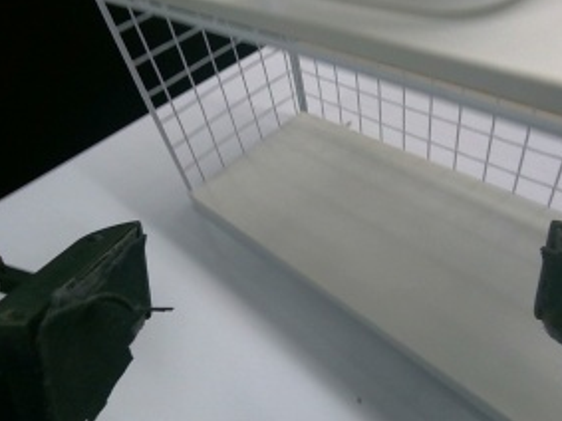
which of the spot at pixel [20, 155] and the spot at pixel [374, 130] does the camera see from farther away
The spot at pixel [20, 155]

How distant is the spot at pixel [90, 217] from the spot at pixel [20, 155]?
0.283 m

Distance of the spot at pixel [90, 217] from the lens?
0.430 m

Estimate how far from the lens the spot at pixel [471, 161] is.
0.367 m

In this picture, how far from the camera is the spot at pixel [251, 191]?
0.382 m

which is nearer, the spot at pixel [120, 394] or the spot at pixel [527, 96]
The spot at pixel [527, 96]

